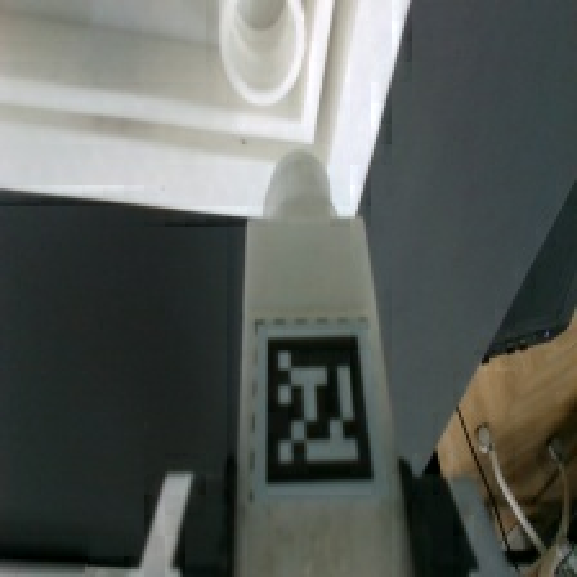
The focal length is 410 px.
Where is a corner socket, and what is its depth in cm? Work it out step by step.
Location: (258, 39)
Edge pixels: (220, 52), (302, 52)
Size in the image = 302 − 220 = 82 px
True size ≈ 3.2 cm
Depth = focal length × true size ÷ size in the image = 410 × 3.2 ÷ 82 = 16.0 cm
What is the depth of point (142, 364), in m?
0.281
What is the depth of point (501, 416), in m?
1.764
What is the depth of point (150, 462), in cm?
33.8
